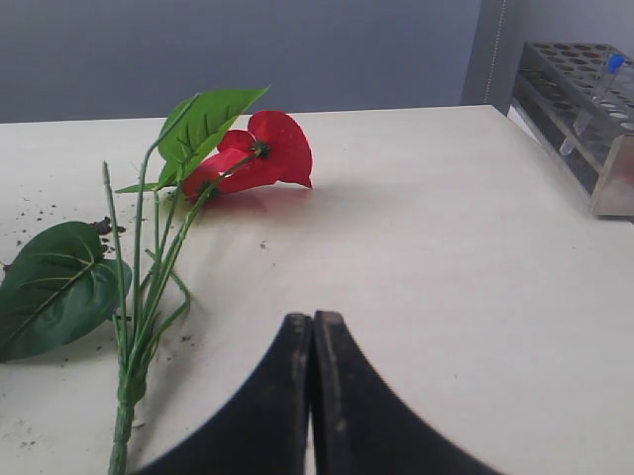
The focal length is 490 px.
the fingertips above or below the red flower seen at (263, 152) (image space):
below
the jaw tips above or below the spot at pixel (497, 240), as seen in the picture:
below
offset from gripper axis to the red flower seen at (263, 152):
left: 4.6 centimetres / down: 3.4 centimetres
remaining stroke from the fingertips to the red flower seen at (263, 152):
36.6 centimetres
